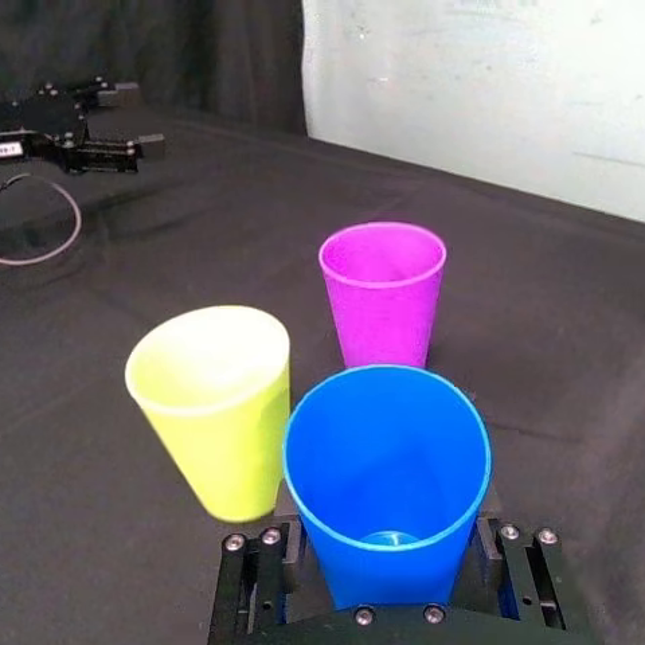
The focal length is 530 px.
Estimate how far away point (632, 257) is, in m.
0.40
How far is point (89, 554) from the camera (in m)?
0.23
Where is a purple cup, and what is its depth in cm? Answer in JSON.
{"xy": [380, 268], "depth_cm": 30.3}
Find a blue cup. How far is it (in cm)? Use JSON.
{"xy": [387, 444], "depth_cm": 18.3}
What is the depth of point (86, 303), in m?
0.39
